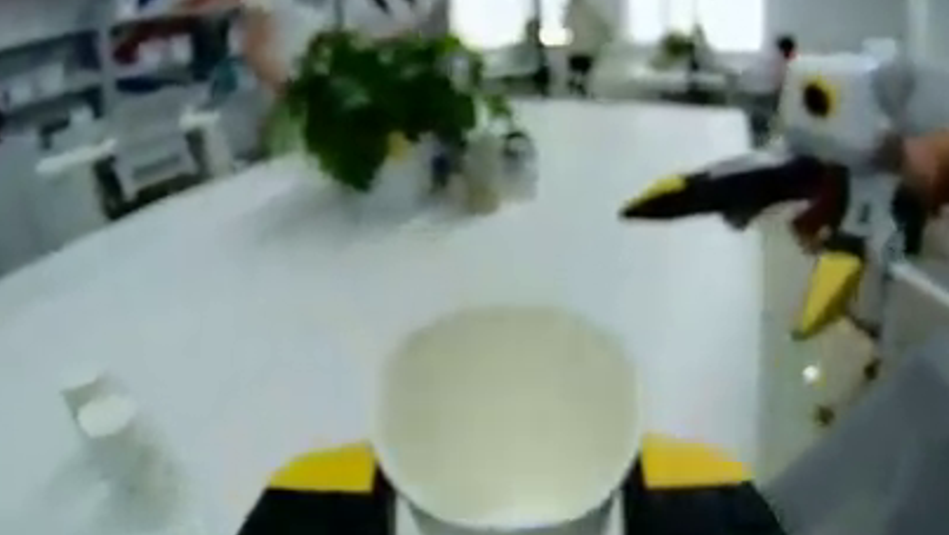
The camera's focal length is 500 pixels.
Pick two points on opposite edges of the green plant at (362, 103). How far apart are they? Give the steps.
Real size: about 29.5 cm
Edge pixels: (300, 135), (469, 50)
Size in the image = sqrt((469 - 300)^2 + (135 - 50)^2) = 189 px
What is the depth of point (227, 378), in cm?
41.0
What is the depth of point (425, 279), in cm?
58.9
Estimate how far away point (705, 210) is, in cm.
30.9
